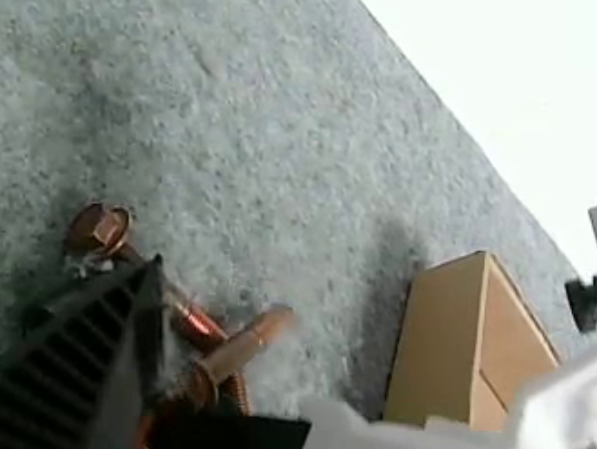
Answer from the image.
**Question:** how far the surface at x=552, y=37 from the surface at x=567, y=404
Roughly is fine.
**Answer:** 389 millimeters

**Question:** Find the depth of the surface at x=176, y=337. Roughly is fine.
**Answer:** 257 millimeters

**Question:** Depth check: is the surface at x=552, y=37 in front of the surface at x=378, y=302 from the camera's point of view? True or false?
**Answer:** False

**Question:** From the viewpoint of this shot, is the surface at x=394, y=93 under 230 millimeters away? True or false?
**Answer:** False

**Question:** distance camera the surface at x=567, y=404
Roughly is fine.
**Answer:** 175 millimeters

